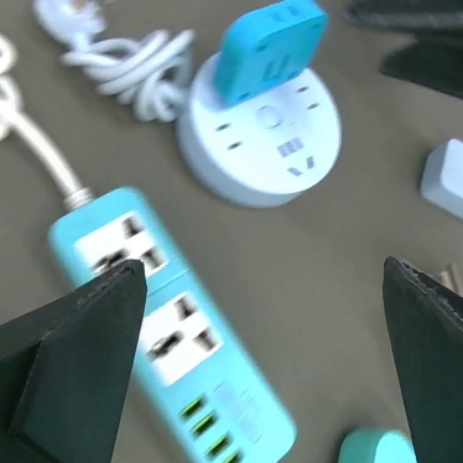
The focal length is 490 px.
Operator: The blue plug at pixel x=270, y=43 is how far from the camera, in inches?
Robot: 9.8
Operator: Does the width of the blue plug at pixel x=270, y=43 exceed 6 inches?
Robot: no
